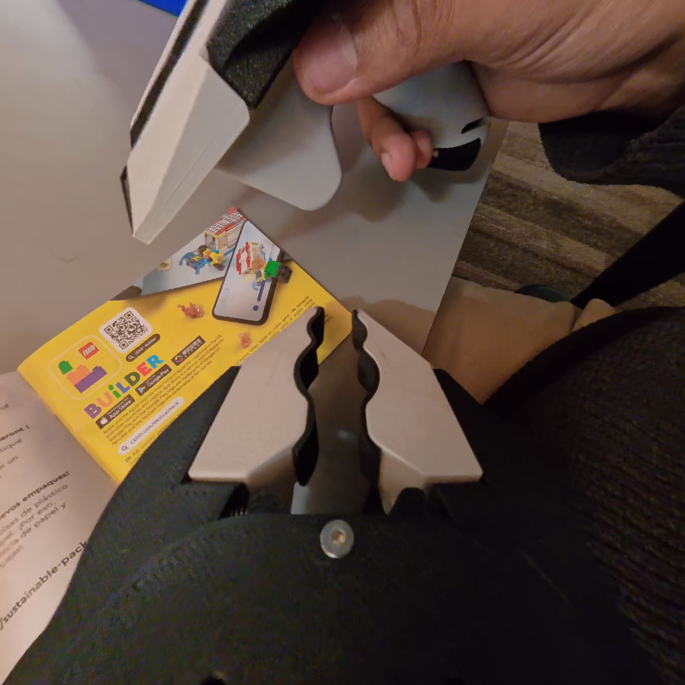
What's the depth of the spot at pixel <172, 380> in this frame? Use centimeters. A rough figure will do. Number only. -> 14
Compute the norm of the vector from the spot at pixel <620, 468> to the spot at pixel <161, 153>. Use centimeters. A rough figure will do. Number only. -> 19
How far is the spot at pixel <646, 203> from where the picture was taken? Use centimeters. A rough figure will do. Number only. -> 107
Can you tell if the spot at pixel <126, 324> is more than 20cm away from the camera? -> No
